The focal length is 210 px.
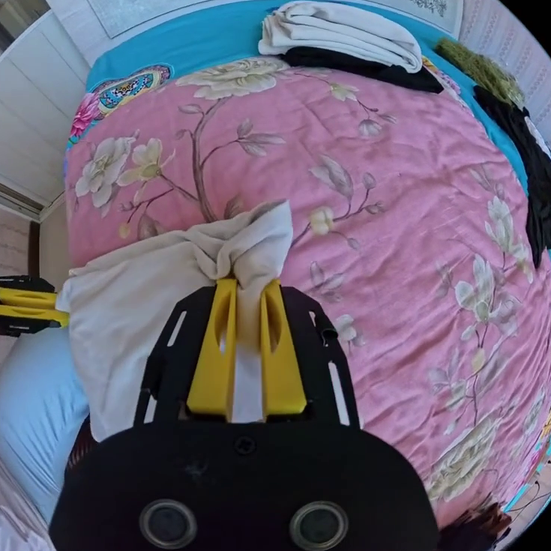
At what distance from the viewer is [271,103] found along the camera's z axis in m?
0.213

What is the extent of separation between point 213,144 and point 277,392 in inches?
9.06

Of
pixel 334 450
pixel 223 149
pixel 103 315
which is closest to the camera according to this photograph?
pixel 334 450

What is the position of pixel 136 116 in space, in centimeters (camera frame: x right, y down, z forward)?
(-18.6, -22.8, 20.6)

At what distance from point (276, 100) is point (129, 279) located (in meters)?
0.269

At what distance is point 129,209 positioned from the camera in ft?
0.598

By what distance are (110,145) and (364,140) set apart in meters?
0.323

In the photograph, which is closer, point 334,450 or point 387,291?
point 334,450

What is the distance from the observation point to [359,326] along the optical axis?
0.551 ft

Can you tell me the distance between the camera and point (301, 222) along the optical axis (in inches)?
7.12

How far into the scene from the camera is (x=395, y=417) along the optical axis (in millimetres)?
158

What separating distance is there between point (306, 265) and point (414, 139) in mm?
230

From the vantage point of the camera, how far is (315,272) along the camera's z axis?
173mm

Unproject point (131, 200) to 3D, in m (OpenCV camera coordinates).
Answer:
(-0.150, -0.082, 0.184)

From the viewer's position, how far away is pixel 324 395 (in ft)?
0.204

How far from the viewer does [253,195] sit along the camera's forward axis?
0.184 meters

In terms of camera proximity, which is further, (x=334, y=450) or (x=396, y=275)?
(x=396, y=275)

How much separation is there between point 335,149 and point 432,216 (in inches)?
4.93

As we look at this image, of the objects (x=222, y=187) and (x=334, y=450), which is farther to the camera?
(x=222, y=187)

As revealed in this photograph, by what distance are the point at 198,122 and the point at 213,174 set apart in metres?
0.086

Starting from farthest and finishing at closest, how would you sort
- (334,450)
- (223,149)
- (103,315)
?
(223,149) > (103,315) > (334,450)

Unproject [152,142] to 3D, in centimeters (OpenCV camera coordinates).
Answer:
(-14.0, -16.1, 19.5)

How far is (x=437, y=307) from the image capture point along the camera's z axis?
0.176m
